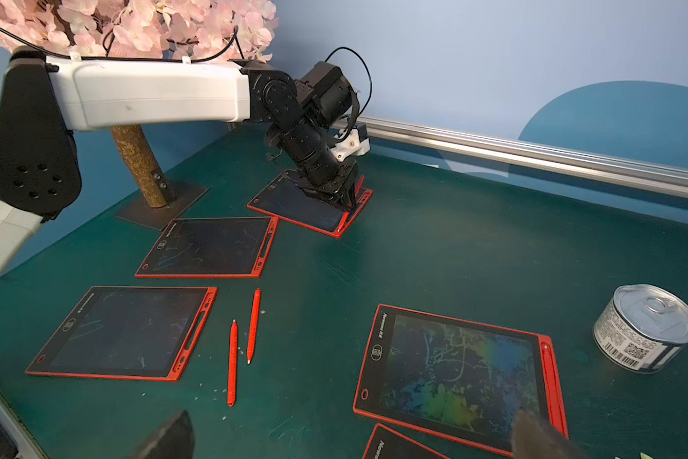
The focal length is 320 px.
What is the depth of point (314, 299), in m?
0.497
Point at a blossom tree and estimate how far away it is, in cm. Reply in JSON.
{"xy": [92, 17], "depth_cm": 43.4}
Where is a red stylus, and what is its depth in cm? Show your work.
Position in the image: (256, 305)
Endpoints: (248, 364), (258, 289)
Size in the image = sqrt((258 - 248)^2 + (364 - 289)^2) = 76 px
True size: about 11.4 cm
Distance = focal length * true size / size in the image = 320 * 11.4 / 76 = 48.0 cm
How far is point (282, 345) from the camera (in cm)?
44.7
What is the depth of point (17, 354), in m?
0.469
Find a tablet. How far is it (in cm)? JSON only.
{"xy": [128, 333], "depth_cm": 47.6}
